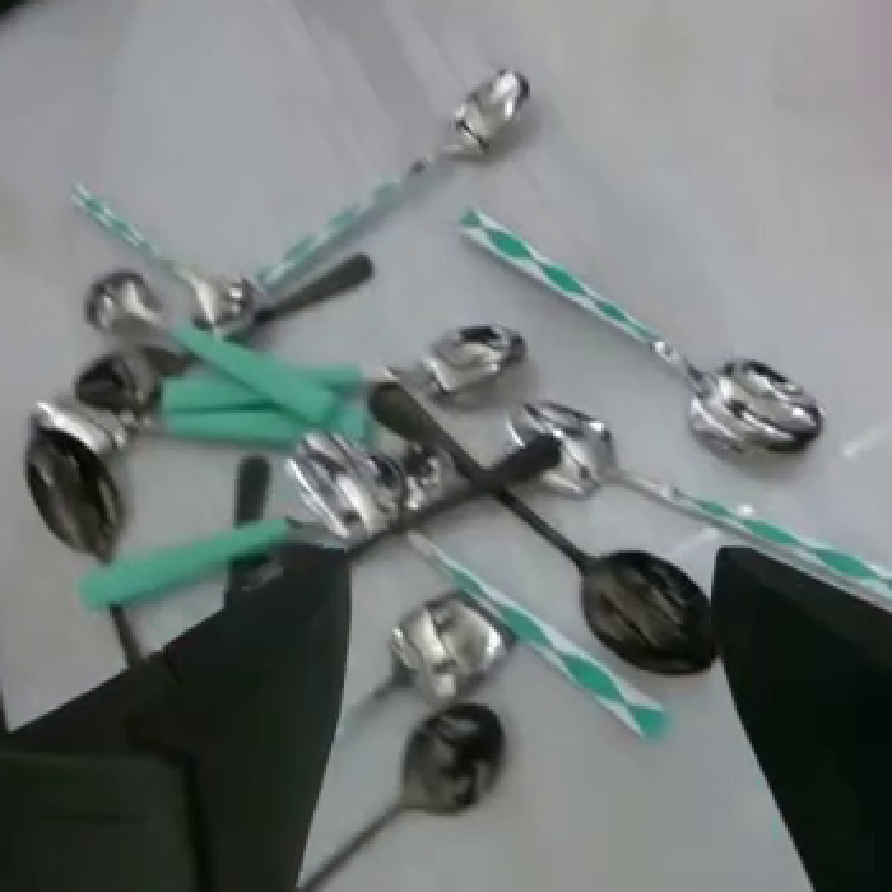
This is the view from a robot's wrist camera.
If this photo were rotated 180 degrees, would the teal handle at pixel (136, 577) end up right of centre?
yes

If an object sitting exactly at the photo's centre swapped places with the teal handle, which way would the teal handle move, left or right?
right

